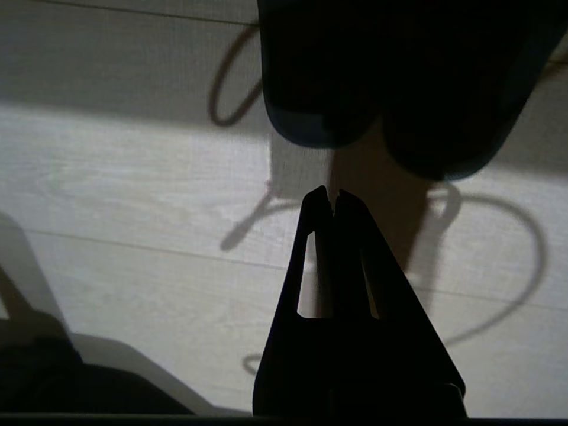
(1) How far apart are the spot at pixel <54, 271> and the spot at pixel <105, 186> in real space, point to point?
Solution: That's roughly 13 cm.
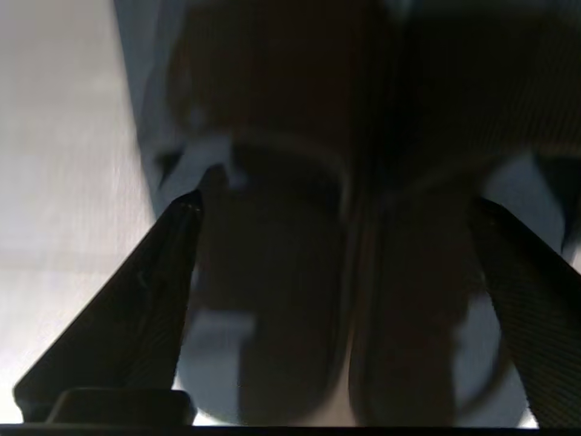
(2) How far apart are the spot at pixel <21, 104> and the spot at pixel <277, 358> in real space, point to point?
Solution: That's roughly 15 cm.
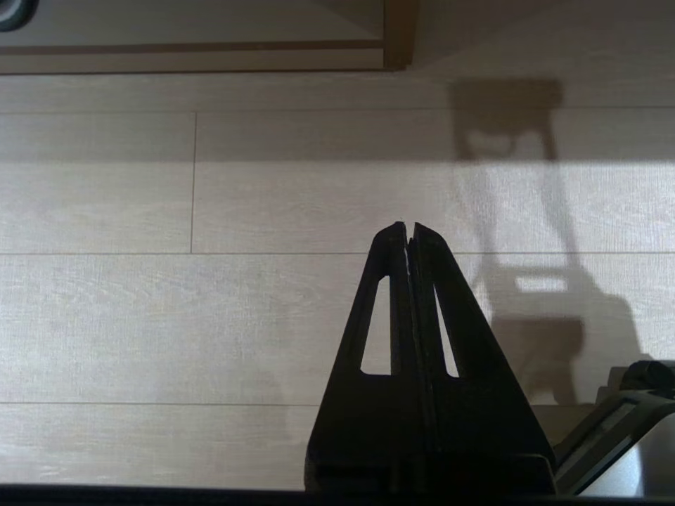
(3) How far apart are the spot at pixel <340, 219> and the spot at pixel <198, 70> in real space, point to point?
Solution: That's roughly 28 cm.
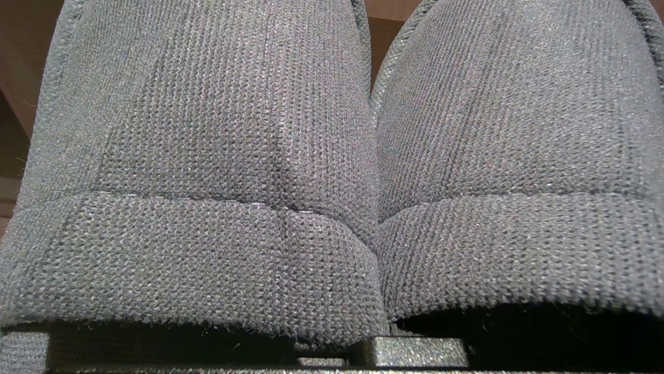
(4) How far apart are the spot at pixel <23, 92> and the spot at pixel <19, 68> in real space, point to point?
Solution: That's roughly 4 cm.
